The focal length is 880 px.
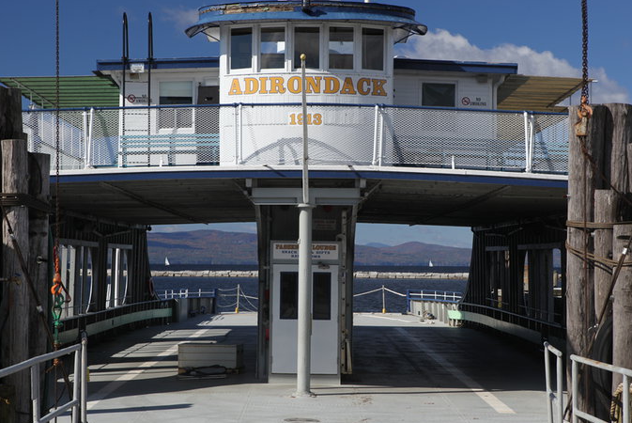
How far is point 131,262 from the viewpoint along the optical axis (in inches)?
1211

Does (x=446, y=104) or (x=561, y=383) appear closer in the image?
(x=561, y=383)

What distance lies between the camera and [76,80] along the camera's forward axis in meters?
23.6

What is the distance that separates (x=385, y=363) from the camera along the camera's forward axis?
20.6 metres

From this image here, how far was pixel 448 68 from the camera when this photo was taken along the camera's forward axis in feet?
64.3

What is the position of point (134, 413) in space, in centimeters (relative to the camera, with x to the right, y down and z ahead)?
(-285, 317, 1385)

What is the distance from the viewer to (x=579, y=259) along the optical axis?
374 inches

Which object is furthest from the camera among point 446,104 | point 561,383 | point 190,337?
point 190,337

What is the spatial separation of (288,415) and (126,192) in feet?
23.0

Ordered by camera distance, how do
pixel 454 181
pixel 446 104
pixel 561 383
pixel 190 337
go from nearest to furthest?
1. pixel 561 383
2. pixel 454 181
3. pixel 446 104
4. pixel 190 337

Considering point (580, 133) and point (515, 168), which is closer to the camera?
point (580, 133)

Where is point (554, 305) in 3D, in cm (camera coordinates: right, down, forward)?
(741, 290, 2747)

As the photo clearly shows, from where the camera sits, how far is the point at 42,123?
1651cm

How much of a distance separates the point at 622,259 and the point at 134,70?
13615 mm

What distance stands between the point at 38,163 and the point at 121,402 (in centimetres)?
715

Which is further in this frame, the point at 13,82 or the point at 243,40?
the point at 13,82

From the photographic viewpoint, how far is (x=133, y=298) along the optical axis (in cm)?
3090

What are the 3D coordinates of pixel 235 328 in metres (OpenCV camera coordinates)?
(-2.84, 4.11, 30.95)

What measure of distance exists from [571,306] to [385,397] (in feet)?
22.0

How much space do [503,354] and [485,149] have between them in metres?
9.28

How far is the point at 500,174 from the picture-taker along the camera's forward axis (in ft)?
52.2

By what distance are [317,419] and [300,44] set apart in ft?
25.6

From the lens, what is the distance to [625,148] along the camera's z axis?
9760 millimetres
